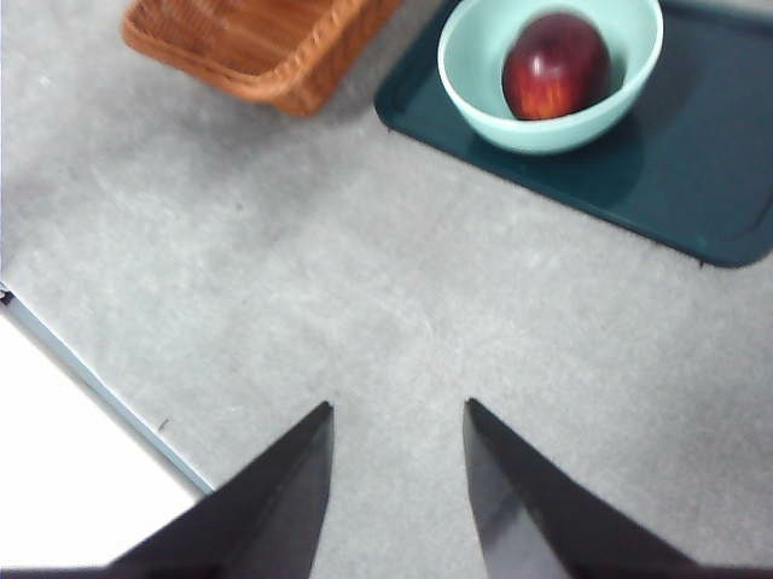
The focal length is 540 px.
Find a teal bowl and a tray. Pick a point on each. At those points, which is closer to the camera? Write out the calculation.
Teal bowl: at (478, 35), depth ≈ 34.4 cm
Tray: at (680, 174), depth ≈ 31.0 cm
Compare the depths: 31.0 < 34.4
Closer to the camera: tray
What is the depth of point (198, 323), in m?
0.37
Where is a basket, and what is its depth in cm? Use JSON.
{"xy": [224, 51], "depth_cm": 46.1}
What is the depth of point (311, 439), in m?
0.10
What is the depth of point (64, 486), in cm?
35.3
